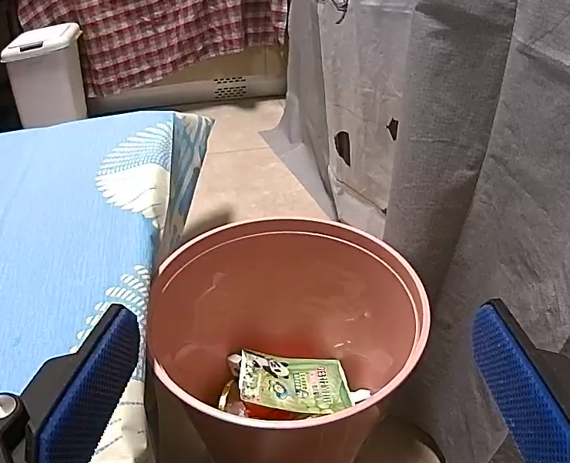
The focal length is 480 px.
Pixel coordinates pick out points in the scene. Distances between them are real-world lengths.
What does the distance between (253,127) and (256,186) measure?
31.7 cm

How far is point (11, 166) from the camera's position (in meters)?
0.55

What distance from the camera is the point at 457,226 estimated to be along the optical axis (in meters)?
0.43

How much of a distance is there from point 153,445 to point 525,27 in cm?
40.1

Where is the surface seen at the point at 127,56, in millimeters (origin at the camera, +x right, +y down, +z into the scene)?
(-466, -502, 1264)

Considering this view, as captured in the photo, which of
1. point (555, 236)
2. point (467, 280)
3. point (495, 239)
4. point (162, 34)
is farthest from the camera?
point (162, 34)

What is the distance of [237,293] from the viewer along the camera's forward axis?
0.53 meters

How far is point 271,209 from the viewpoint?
1014 mm

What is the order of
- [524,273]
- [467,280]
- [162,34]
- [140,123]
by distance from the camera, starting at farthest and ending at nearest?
[162,34], [140,123], [467,280], [524,273]

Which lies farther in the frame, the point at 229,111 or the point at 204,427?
the point at 229,111

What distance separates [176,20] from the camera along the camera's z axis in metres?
1.24

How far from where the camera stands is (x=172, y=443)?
58.1cm

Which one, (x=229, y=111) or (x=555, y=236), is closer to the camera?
(x=555, y=236)

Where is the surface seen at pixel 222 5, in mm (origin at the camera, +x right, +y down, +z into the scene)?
(-182, -638, 1229)

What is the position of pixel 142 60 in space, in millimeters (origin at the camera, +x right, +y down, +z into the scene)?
(-425, -493, 1281)

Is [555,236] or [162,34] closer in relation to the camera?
[555,236]

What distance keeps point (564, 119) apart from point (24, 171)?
1.918ft

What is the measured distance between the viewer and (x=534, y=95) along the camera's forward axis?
11.96 inches

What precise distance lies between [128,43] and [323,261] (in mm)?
1056

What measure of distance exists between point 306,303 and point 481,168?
25.3cm

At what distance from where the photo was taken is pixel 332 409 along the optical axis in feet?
1.58

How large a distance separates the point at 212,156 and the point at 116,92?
0.39 m

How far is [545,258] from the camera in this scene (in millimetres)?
313
